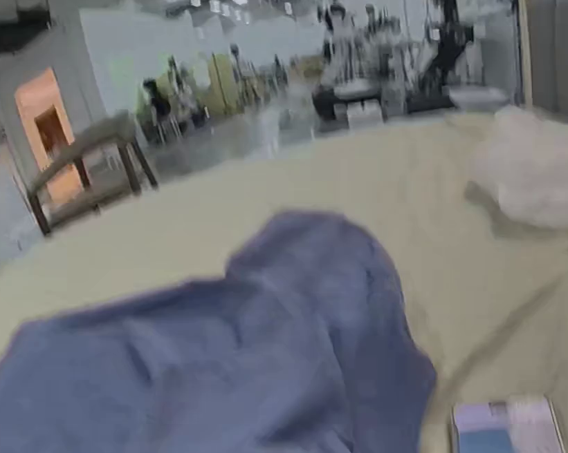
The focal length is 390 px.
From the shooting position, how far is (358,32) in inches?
148.02

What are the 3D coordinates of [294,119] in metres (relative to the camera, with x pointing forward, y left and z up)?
(4.991, -0.080, 1.354)

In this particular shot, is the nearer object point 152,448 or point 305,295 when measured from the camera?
point 152,448

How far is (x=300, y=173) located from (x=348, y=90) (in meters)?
3.413

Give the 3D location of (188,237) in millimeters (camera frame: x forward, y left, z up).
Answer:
(686, 166, -14)

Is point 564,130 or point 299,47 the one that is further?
point 299,47

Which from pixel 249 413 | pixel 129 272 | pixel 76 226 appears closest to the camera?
pixel 249 413

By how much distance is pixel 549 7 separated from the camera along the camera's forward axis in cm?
76.8

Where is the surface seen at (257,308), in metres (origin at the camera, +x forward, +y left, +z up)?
(0.408, 0.029, -0.083)

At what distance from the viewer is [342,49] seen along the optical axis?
3.899 metres

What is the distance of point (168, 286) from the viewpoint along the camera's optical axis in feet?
1.643

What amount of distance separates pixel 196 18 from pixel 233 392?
8.120m

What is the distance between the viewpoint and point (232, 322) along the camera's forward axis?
1.333ft

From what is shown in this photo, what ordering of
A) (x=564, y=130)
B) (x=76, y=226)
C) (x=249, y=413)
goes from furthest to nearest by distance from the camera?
(x=76, y=226) → (x=564, y=130) → (x=249, y=413)

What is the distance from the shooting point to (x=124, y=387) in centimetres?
37.5

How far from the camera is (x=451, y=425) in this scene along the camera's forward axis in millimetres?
218

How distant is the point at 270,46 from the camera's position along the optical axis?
7.177 metres

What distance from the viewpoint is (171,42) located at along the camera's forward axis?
23.860 ft

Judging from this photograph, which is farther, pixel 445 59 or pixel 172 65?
pixel 172 65

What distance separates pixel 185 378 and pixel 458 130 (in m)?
0.796

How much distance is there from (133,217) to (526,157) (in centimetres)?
86.2

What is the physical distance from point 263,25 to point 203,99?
1.768 metres

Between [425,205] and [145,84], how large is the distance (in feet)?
25.122
